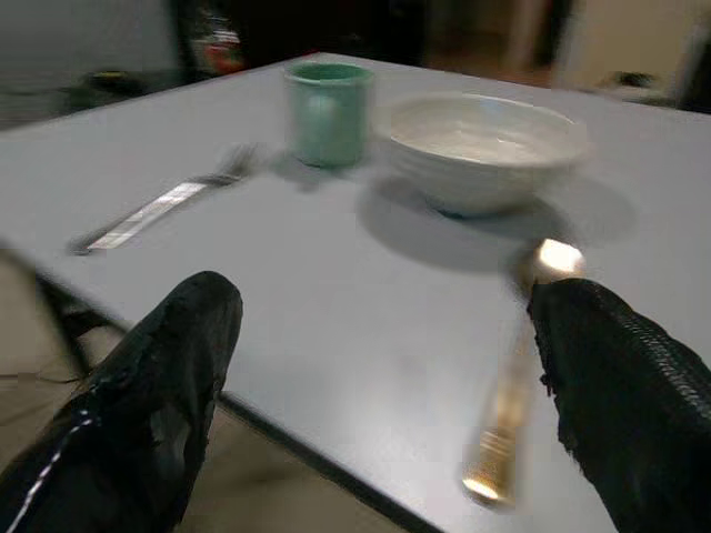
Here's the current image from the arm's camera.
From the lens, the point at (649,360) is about seven centimetres away.
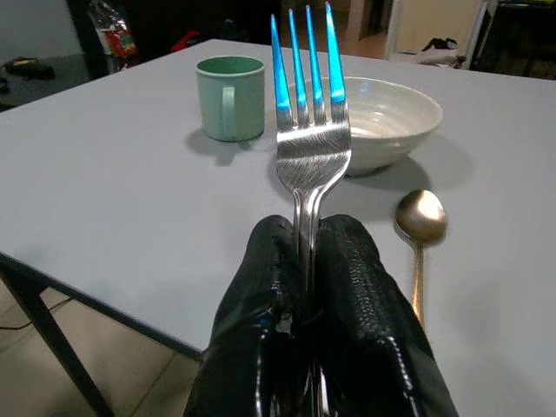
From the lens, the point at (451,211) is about thirty-one centimetres away.
